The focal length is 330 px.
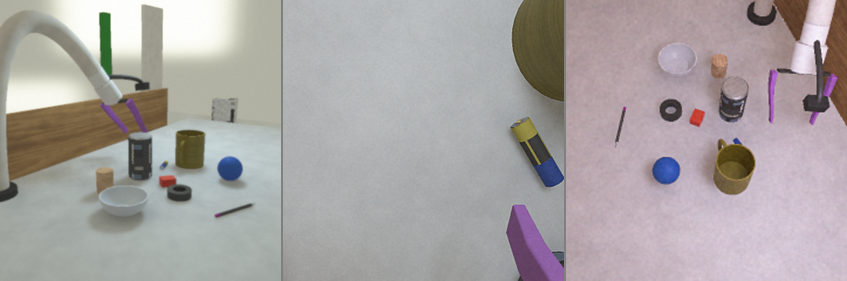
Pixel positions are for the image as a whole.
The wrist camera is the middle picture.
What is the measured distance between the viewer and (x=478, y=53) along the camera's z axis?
0.759 ft

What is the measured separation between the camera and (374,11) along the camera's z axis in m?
0.22

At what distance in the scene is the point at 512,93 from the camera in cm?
23.7

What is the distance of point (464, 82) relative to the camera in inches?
9.05

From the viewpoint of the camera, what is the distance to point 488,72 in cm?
23.3

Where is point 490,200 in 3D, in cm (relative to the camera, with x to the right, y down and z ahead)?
(4.7, 4.2, 23.6)

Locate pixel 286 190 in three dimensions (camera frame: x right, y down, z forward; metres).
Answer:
(-0.087, 0.032, 0.209)

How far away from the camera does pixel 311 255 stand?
213 mm

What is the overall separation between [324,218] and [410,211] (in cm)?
5.6

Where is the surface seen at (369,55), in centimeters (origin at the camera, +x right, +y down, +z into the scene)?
(-3.5, -5.6, 21.7)

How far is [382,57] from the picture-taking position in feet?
0.72

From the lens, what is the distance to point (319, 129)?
0.696 ft

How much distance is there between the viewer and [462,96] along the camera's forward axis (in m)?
0.23
